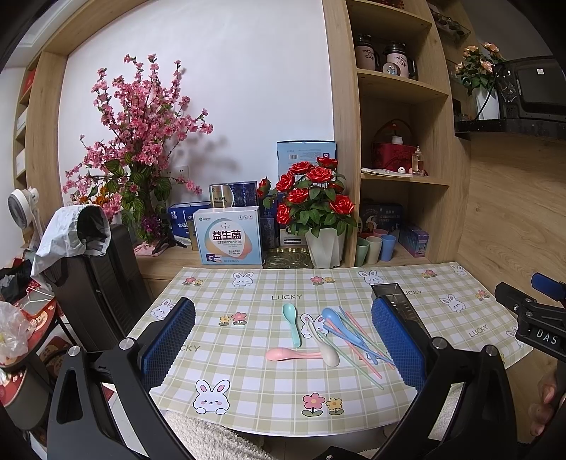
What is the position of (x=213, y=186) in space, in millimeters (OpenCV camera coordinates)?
(-301, -217, 916)

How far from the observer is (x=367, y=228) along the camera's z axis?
96.1cm

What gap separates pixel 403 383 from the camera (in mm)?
321

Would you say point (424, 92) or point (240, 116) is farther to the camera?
point (240, 116)

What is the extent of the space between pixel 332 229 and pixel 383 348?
0.438 metres

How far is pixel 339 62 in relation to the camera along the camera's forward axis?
2.179 feet

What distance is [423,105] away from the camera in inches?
28.36

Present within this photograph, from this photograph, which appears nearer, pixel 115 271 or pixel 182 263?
pixel 115 271

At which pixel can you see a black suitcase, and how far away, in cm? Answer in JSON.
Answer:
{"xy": [103, 280], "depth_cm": 57.7}

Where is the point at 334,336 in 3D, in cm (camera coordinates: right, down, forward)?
(13.2, 24.9, 48.7)

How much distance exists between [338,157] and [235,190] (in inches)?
18.81

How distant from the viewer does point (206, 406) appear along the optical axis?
30.5 centimetres

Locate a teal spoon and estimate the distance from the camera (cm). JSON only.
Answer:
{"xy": [292, 321], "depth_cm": 54.6}

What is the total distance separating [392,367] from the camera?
14.46 inches

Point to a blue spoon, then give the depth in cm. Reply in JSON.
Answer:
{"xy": [340, 322], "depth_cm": 50.7}

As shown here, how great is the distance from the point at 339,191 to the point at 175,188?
0.895m

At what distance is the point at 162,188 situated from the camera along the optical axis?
990 mm

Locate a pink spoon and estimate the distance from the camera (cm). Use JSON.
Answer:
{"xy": [288, 354], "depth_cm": 43.8}

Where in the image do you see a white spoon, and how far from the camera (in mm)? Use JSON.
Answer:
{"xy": [324, 349], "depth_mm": 438}

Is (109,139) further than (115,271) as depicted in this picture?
Yes

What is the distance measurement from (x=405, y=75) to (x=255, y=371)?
117.2 centimetres

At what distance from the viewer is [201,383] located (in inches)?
14.08
